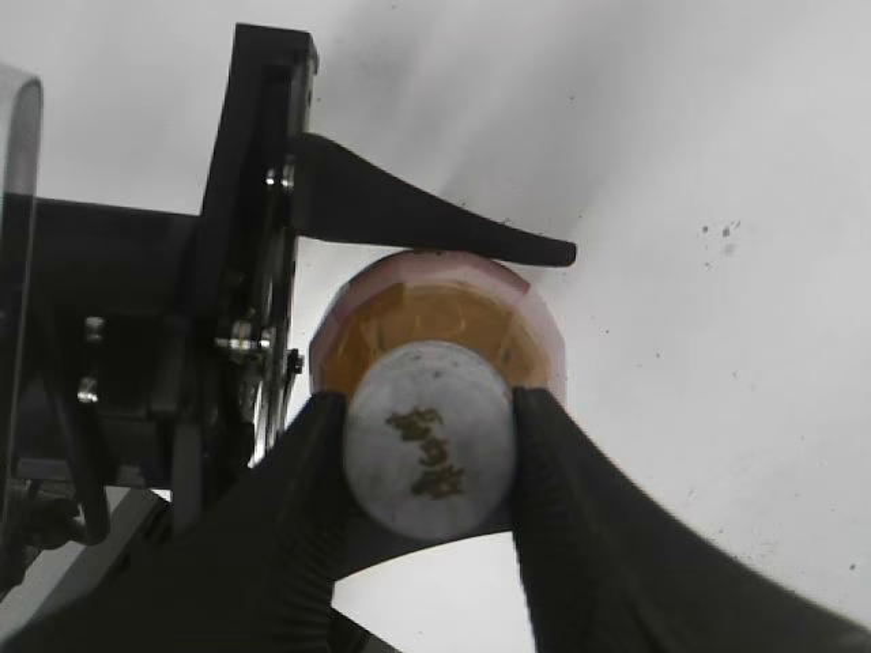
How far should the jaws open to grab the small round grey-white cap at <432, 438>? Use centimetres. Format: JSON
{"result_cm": 2.8}
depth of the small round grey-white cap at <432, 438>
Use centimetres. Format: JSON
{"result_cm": 10.5}
